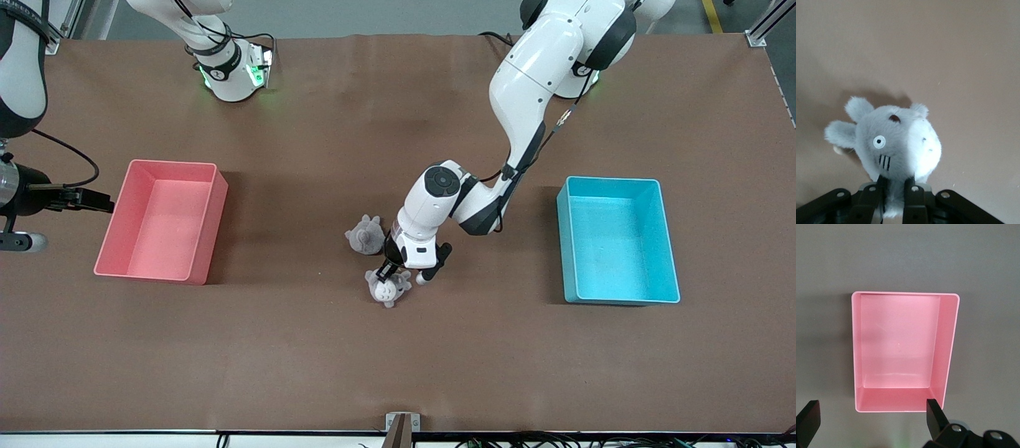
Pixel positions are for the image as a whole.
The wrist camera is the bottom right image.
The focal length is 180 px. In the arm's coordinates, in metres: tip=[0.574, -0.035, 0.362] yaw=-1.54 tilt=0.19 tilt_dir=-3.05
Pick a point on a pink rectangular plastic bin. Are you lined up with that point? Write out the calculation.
Pink rectangular plastic bin: pixel (903, 352)
Where the gripper would land: (878, 319)
Error right in the picture ≈ 0.071 m
Error up in the picture ≈ -0.102 m
Picture right, in the arm's axes = (cos(yaw), sin(yaw)) = (cos(-1.54), sin(-1.54)) = (0.031, -1.000)
Picture up, in the arm's axes = (-sin(yaw), cos(yaw)) = (1.000, 0.031)
Move = error right × picture right + error up × picture up = 0.071 × (0.031, -1.000) + (-0.102) × (1.000, 0.031) = (-0.100, -0.074) m
Goal = tip + move = (0.574, -0.035) + (-0.100, -0.074) = (0.474, -0.109) m
Distance to move = √((-0.100)² + (-0.074)²) = 0.124 m
Lined up (within 0.02 m)? 0.124 ≥ 0.02, so no
